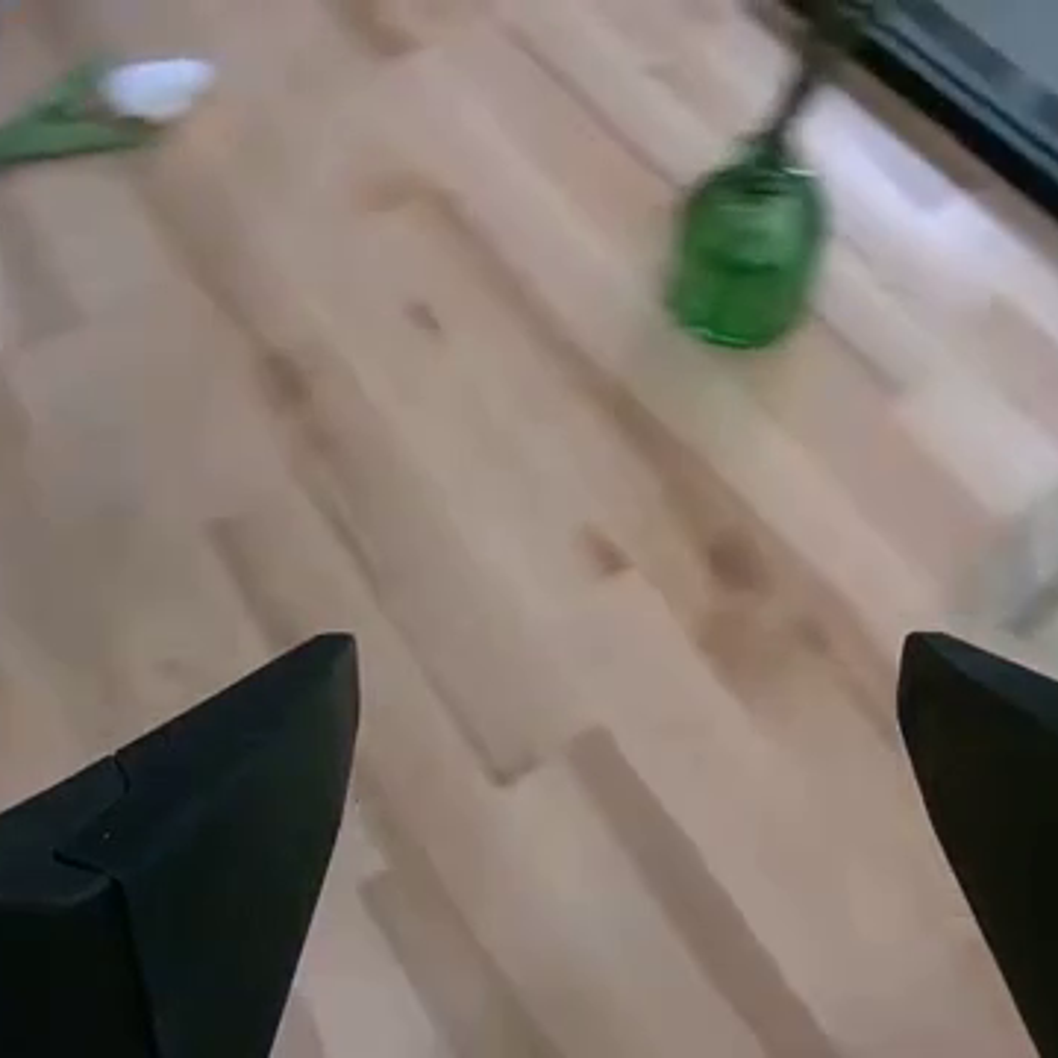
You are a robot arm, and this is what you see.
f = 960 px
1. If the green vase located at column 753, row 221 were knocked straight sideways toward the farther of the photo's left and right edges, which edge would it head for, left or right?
left
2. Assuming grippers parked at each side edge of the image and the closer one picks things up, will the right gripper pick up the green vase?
yes
